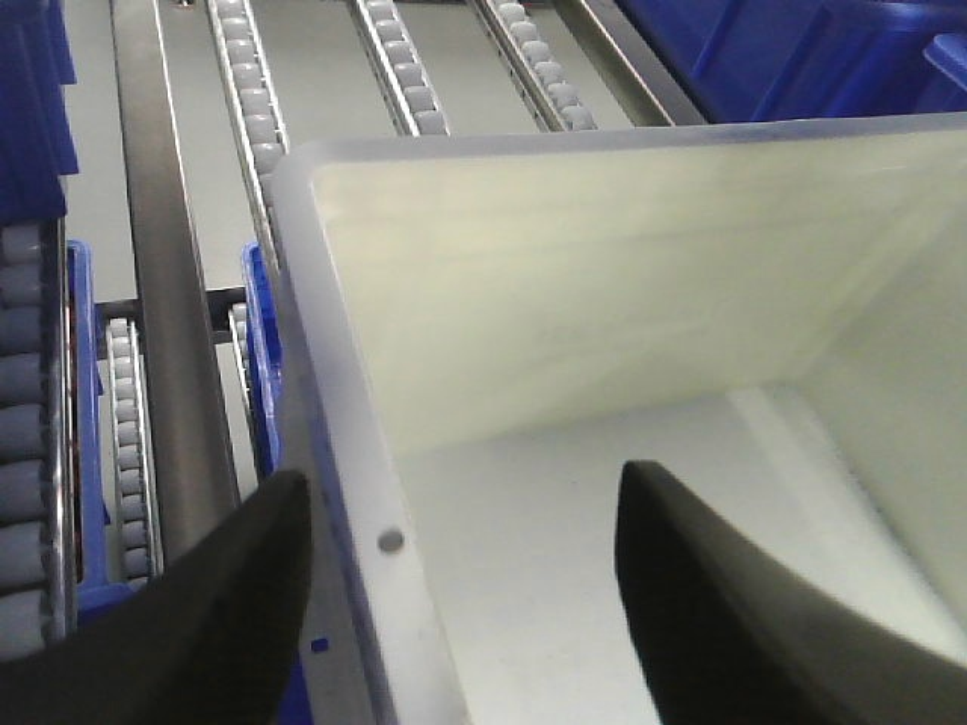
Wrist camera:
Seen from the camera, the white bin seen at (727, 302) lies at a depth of 42cm.
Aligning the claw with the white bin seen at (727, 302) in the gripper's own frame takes 15cm to the right and 7cm down.
